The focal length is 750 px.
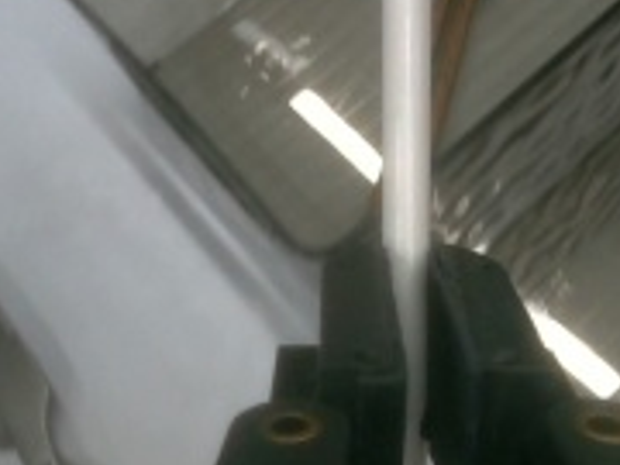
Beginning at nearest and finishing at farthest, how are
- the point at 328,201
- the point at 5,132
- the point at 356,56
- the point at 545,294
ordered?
the point at 545,294 → the point at 328,201 → the point at 356,56 → the point at 5,132

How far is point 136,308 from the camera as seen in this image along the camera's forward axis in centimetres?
28.0

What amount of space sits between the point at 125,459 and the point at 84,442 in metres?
0.02

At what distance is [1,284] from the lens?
0.30 meters

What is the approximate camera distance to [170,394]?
0.27 m

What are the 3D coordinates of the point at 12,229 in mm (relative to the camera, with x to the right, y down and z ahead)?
(-119, -1, 305)

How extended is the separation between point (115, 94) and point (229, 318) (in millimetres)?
114

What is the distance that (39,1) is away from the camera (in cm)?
34.9

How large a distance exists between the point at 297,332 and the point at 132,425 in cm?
6.6

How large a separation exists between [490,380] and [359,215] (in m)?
0.20

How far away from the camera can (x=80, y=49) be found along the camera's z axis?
0.33 meters

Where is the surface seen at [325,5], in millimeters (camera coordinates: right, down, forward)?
(7, -94, 313)

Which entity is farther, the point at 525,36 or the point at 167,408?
the point at 525,36

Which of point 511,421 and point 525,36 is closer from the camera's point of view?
point 511,421

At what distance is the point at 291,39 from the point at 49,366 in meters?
0.16

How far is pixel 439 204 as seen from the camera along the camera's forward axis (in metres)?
0.20

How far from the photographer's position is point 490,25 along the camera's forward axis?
293 millimetres

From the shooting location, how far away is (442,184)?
7.67 inches

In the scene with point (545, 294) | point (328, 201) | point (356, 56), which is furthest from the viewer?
point (356, 56)

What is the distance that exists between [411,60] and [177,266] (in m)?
0.21

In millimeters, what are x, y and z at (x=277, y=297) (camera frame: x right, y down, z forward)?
(-11, 24, 270)

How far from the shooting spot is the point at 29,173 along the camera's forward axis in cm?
31.3
